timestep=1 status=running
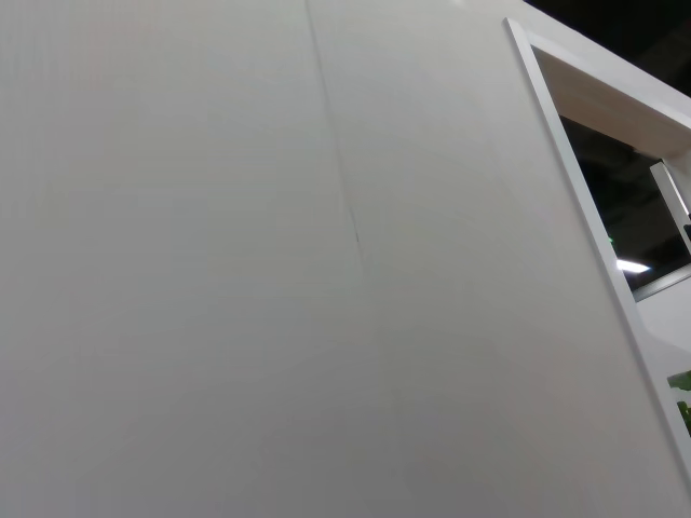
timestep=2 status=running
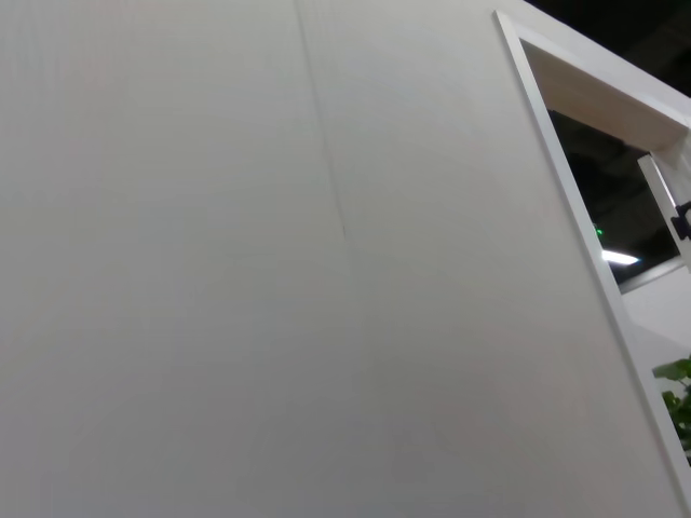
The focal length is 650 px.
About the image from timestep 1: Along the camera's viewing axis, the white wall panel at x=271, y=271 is 0.607 metres out.
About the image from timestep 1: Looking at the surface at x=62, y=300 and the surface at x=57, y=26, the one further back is the surface at x=57, y=26.
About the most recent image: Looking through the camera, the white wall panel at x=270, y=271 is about 0.614 metres away.
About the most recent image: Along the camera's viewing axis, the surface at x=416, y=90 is 0.882 metres out.
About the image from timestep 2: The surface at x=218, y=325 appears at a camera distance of 0.559 metres.
